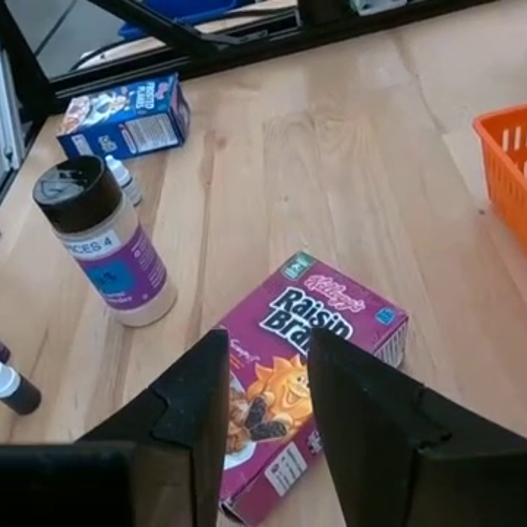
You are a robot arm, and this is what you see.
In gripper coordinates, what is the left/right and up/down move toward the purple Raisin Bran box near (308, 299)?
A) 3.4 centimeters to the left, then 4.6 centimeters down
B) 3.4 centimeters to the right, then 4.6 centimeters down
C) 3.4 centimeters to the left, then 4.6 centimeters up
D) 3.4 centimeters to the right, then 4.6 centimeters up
B)
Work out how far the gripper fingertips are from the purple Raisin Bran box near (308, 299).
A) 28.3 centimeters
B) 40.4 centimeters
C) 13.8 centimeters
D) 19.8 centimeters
C)
